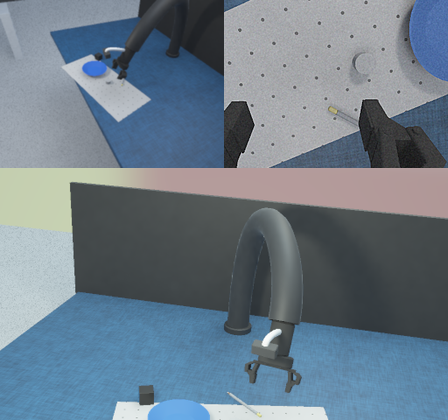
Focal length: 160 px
Query: Depth reading at the cap located at (364, 62) in centimetres? Digits only.
Result: 20.8
Query: Tell me if the point at (271, 167) is nearer to the camera than 20 centimeters. (Y/N)
Result: N
Query: Depth estimate for the point at (263, 106), please. I need it in centimetres. Digits only.
Result: 22.6
Query: Camera distance of the point at (394, 94) in centimetres? Digits only.
Result: 24.4
Query: How far from the camera would you say the point at (395, 100) is in centimetres? Digits only.
Result: 24.7
